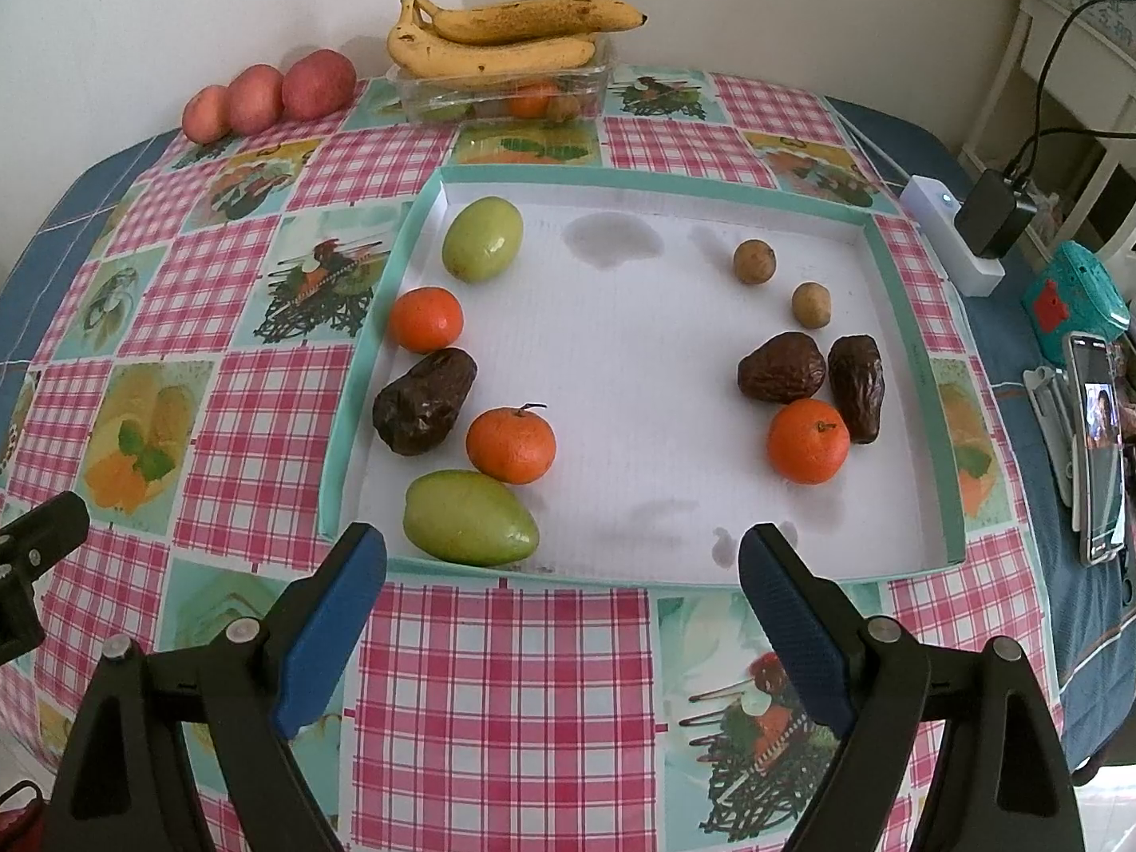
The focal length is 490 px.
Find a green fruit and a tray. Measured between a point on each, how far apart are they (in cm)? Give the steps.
Green fruit: at (461, 516), depth ≈ 18.0 cm
Tray: at (621, 321), depth ≈ 26.0 cm
Offset across the image ≈ 11.1 cm
Depth offset = 26.0 - 18.0 = 8.0 cm
Straight-line distance = √(offset across the image² + depth offset²) = √(11.1² + 8.0²) = 13.7 cm
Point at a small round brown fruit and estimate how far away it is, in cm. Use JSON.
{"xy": [754, 256], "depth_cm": 25.6}
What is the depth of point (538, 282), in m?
0.273
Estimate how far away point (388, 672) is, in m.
0.177
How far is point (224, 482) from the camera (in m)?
0.219
